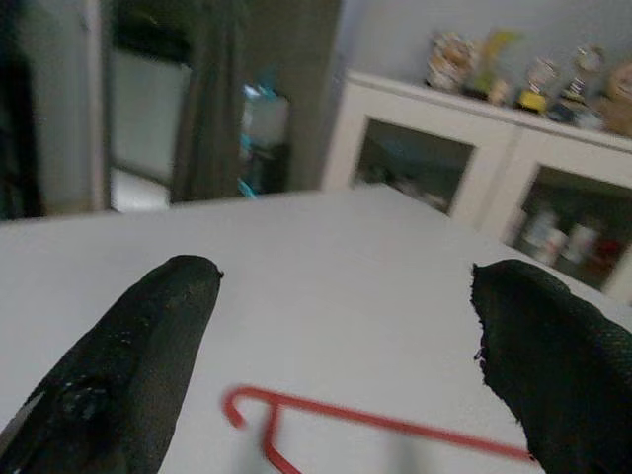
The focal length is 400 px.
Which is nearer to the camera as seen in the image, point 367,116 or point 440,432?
point 440,432

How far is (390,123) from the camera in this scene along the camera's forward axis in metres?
0.876

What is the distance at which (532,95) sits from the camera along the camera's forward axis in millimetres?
1004

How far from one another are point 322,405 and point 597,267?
0.893 m

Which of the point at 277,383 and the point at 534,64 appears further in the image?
the point at 534,64

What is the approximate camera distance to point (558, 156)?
0.808 meters

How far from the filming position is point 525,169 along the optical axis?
0.828 meters

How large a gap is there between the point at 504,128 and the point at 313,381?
29.41 inches

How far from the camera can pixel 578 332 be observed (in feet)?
0.222

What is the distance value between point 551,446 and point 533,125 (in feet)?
2.889

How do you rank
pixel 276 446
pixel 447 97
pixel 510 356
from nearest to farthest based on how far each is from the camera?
pixel 510 356 → pixel 276 446 → pixel 447 97

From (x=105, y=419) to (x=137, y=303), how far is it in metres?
0.020

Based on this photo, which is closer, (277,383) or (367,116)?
(277,383)

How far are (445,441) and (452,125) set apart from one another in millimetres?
721

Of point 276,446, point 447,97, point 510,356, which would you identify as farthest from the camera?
point 447,97

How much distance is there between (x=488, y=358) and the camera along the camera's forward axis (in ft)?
0.302

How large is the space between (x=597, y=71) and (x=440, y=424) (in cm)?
109.4

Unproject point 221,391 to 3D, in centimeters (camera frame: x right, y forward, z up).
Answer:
(-5.5, 24.3, -9.7)

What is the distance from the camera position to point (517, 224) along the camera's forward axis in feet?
3.047

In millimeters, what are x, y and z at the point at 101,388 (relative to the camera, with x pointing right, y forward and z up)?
(-29, 55, -22)

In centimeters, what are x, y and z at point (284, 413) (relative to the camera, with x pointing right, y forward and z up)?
(-1.6, 24.0, -10.9)

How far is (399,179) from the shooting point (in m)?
0.916

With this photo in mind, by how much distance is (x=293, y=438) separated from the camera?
8.91 inches
